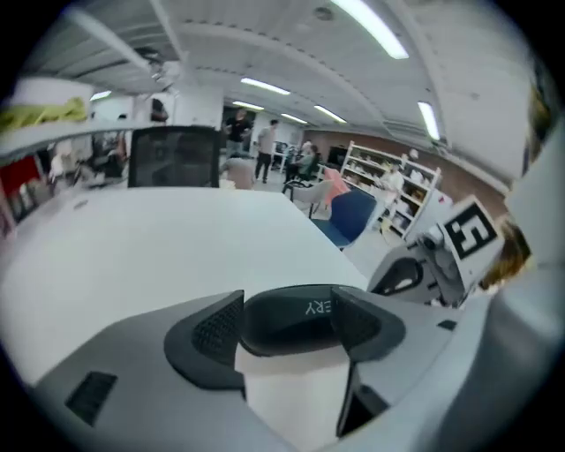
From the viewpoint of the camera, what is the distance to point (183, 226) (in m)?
0.237

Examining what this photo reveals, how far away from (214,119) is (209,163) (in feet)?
17.167

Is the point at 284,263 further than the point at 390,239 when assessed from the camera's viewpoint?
No

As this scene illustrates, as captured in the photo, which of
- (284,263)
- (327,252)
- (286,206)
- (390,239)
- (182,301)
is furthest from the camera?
(390,239)

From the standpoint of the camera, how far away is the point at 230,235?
0.261 metres

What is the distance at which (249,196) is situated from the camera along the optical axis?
43.9 cm

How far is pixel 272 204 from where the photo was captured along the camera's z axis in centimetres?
43.7

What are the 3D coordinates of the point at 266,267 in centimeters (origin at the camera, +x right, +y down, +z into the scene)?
(-3.2, 7.3, 22.0)

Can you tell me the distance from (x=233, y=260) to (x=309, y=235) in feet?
0.660

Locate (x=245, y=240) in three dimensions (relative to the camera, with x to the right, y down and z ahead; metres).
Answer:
(-0.079, 0.031, 0.262)

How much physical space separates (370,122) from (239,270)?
5.555m

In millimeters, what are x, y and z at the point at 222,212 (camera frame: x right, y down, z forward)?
(-157, -33, 321)

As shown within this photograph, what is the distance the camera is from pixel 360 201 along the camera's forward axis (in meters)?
1.029

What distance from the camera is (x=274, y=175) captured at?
445.3 cm

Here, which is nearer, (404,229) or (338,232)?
(338,232)

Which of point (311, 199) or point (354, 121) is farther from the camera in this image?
point (354, 121)

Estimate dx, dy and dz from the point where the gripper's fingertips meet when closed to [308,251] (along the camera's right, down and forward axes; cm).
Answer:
(4.4, 0.4, 17.8)

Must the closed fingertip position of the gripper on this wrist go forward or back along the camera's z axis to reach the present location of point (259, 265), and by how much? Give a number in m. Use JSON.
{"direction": "forward", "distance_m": 0.111}

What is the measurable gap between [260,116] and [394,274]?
6.902 meters

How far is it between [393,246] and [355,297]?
10.895 ft

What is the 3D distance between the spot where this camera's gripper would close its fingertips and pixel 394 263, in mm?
165

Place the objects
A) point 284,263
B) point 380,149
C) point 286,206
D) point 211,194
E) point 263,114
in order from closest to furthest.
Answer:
point 284,263, point 211,194, point 286,206, point 380,149, point 263,114

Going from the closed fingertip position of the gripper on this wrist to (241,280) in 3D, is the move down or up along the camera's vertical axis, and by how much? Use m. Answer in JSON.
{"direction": "down", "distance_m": 0.029}

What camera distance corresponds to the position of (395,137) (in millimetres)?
3056

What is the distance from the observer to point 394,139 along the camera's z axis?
3.126 meters

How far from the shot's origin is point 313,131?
569.0 cm

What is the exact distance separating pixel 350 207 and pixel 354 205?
0.044 m
